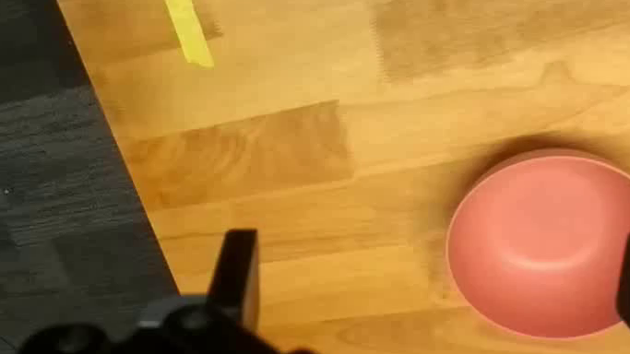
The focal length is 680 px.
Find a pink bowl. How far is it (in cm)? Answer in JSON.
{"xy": [550, 214], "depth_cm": 59.7}
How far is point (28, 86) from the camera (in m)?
1.647
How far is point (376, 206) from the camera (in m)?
0.632
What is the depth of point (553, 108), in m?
0.555
